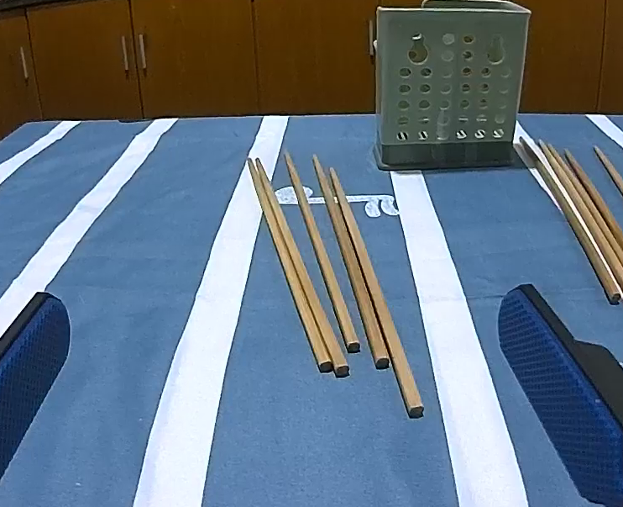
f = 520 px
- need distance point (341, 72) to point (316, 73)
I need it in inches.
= 2.9
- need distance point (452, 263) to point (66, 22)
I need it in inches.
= 59.7
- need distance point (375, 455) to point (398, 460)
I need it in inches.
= 0.4
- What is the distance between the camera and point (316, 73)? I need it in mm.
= 1497
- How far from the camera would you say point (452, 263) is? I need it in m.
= 0.330
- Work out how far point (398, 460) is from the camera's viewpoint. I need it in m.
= 0.210
